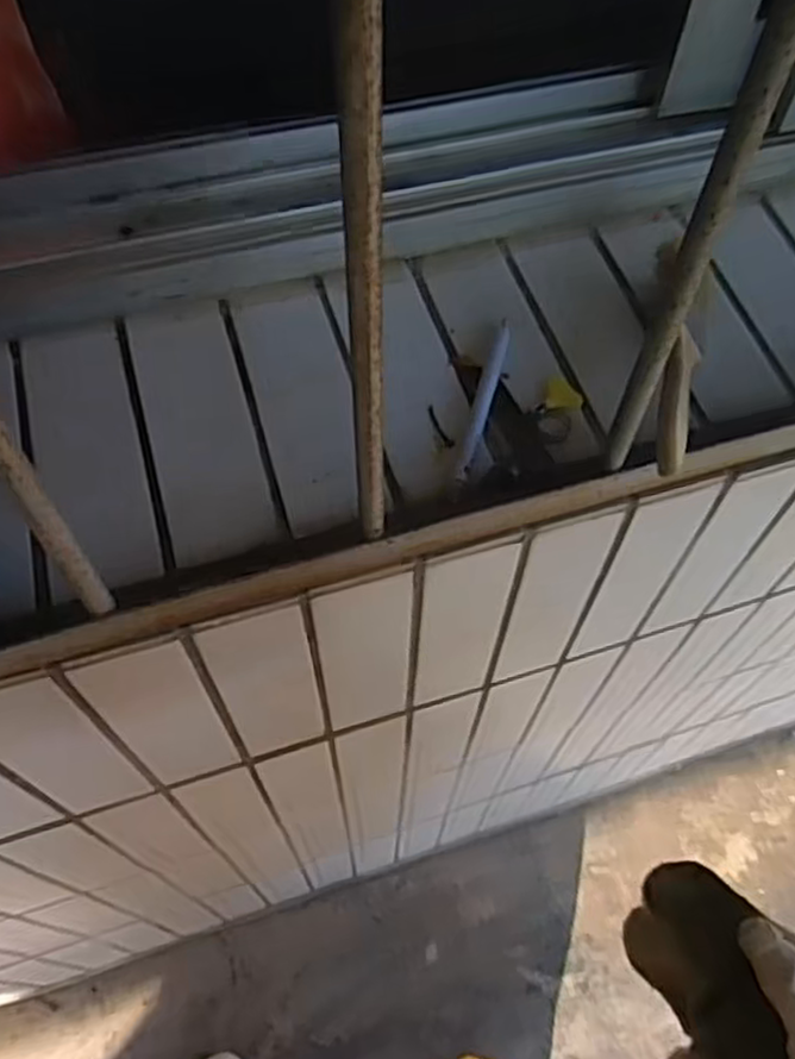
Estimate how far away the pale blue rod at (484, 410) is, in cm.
50.5
